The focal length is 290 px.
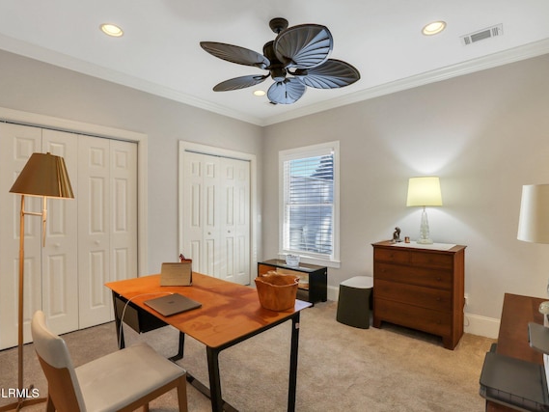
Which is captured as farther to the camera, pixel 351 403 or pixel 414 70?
pixel 414 70

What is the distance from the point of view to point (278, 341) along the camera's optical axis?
2.78m

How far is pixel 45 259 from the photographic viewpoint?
272 cm

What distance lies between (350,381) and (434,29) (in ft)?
9.25

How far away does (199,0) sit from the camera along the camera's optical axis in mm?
2019

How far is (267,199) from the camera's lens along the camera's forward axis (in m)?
4.79

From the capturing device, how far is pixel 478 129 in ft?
9.50

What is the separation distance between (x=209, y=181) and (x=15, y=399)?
2846 mm

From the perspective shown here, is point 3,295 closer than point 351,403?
No

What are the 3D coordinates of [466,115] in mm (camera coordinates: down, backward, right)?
(-915, -2956, 1936)

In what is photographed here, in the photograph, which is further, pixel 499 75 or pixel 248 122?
pixel 248 122

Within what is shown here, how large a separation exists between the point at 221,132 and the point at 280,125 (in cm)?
96

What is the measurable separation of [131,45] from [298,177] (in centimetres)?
266

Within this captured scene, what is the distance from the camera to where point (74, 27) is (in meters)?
2.30

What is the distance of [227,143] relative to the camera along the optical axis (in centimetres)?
428

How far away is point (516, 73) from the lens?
8.89 feet

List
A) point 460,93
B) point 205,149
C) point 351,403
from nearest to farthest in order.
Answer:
point 351,403 < point 460,93 < point 205,149

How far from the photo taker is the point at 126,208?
10.7 ft

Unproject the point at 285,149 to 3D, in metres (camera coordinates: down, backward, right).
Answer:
(-0.88, -4.51, 0.16)

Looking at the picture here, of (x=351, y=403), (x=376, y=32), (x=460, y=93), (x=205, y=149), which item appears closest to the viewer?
(x=351, y=403)

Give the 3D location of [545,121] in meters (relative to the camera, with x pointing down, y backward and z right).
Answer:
(-0.75, -2.59, 2.39)

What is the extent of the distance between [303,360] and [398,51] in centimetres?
287

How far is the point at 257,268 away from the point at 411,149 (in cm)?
283
